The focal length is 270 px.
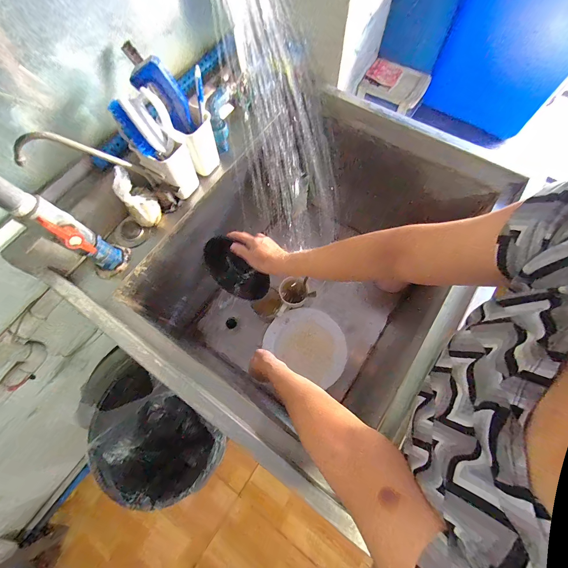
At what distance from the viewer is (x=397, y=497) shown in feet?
0.79

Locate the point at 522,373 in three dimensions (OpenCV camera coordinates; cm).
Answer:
(19.5, 7.3, 22.7)

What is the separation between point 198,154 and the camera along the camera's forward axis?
557mm

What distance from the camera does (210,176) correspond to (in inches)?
24.27

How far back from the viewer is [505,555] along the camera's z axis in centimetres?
15.9

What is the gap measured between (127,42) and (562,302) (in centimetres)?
67.2

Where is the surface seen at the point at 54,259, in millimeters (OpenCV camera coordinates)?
(-439, -47, 520)

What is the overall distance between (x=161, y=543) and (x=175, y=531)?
0.07 m

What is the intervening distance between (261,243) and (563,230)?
428 mm

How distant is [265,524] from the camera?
3.863 feet

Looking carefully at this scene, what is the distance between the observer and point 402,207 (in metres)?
0.80

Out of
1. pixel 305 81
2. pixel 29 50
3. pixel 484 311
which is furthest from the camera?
pixel 305 81

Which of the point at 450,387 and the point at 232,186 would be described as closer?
the point at 450,387

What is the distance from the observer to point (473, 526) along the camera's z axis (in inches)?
7.26

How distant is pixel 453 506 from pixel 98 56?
2.400 ft

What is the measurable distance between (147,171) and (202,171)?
0.367ft

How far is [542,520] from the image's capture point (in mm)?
160

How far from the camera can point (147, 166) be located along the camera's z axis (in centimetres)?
51.0

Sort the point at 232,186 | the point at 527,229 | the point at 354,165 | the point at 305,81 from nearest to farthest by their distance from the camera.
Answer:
the point at 527,229
the point at 305,81
the point at 354,165
the point at 232,186

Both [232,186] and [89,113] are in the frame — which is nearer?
[89,113]

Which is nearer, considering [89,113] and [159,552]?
[89,113]

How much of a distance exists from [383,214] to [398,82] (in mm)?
387

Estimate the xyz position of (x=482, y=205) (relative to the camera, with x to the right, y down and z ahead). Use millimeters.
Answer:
(464, -183, 646)
